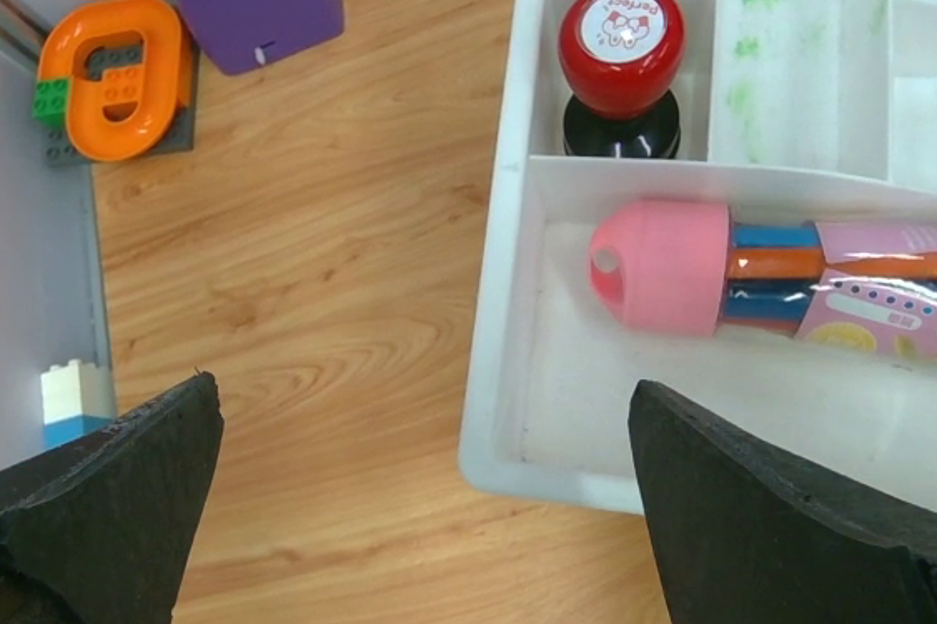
Operator: Turning the picture 90 degrees clockwise into portrait, which half would hold the white organizer tray at (876, 85), the bottom or top?
Robot: bottom
Operator: Which way should a virtual pan shift the view, left or right, so that the pink cap at (659, 245) drifts toward the centre?
Robot: right
Operator: If the white organizer tray at (876, 85) is the target, which direction of camera turn would worsen the aim, left or right?
Robot: left
